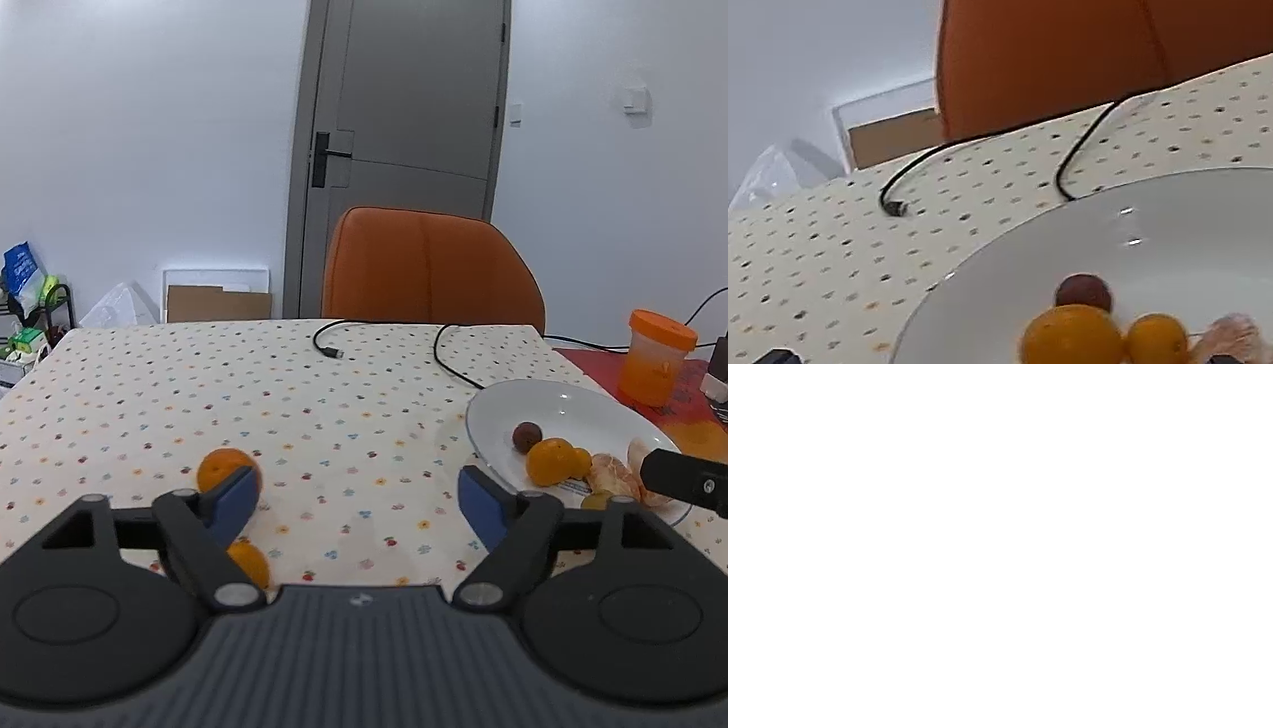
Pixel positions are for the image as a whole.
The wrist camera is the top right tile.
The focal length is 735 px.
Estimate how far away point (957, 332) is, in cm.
30.2
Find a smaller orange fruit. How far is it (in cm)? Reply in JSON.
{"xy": [1158, 345], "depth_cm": 25.6}
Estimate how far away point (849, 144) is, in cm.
182.8
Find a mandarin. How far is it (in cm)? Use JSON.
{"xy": [1071, 354], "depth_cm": 25.6}
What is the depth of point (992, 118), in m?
0.66
